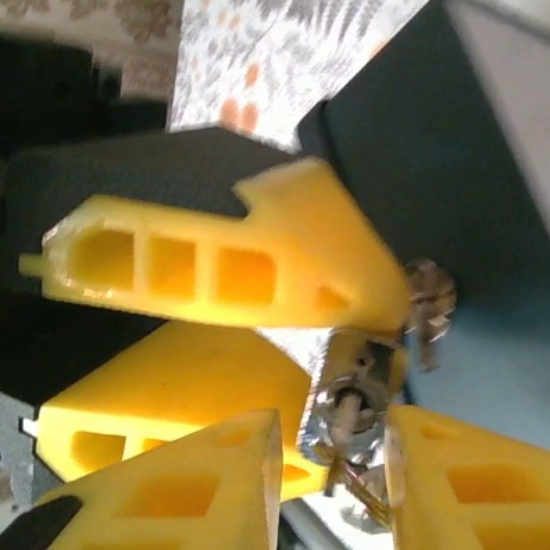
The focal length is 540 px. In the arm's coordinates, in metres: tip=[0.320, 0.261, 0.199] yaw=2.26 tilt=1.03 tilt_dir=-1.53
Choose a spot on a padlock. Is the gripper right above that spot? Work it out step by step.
Padlock: at (364, 364)
Spot straight below the gripper: (358, 425)
Gap right in the image ≈ 0.001 m
Gap up in the image ≈ 0.011 m
Image right, in the arm's axes = (cos(yaw), sin(yaw)) = (cos(2.26), sin(2.26)) = (-0.636, 0.772)
Image up, in the arm's axes = (-sin(yaw), cos(yaw)) = (-0.772, -0.636)
Move = gap right × image right + gap up × image up = 0.001 × (-0.636, 0.772) + 0.011 × (-0.772, -0.636) = (-0.009, -0.006) m
New position = tip + move = (0.320, 0.261) + (-0.009, -0.006) = (0.311, 0.255) m
Length of the move = √((-0.009)² + (-0.006)²) = 0.011 m
Lined up (within 0.02 m)? 0.011 < 0.02, so yes
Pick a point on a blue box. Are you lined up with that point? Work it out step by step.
Blue box: at (545, 211)
Spot straight below the gripper: (358, 425)
Gap right in the image ≈ 0.005 m
Gap up in the image ≈ 0.042 m
Image right, in the arm's axes = (cos(yaw), sin(yaw)) = (cos(2.26), sin(2.26)) = (-0.636, 0.772)
Image up, in the arm's axes = (-sin(yaw), cos(yaw)) = (-0.772, -0.636)
Move = gap right × image right + gap up × image up = 0.005 × (-0.636, 0.772) + 0.042 × (-0.772, -0.636) = (-0.036, -0.023) m
New position = tip + move = (0.320, 0.261) + (-0.036, -0.023) = (0.284, 0.238) m
Length of the move = √((-0.036)² + (-0.023)²) = 0.043 m
Lined up (within 0.02 m)? 0.043 ≥ 0.02, so no
